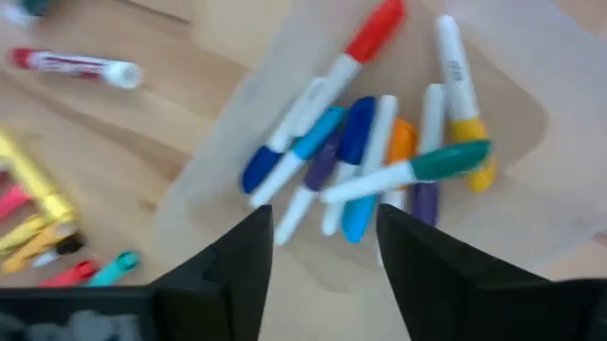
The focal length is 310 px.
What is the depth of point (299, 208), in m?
0.196
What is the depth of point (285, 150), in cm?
18.9
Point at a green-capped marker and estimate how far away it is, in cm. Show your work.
Position in the image: (453, 160)
Edge pixels: (327, 202), (490, 148)
Size in pixels = √((490 − 327)² + (202 − 148)²) = 172 px
True size ≈ 8.7 cm
Distance = focal length × true size / size in pixels = 310 × 8.7 / 172 = 15.7 cm
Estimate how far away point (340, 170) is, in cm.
17.9
